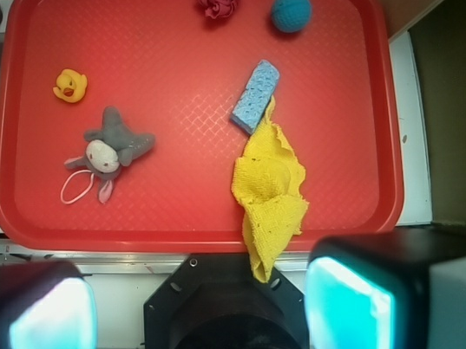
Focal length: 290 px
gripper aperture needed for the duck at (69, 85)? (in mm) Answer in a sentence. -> Edge to edge, the duck at (69, 85) spans 29 millimetres.
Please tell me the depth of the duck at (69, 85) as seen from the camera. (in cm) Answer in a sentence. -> From the lens, the duck at (69, 85) is about 27.6 centimetres away.
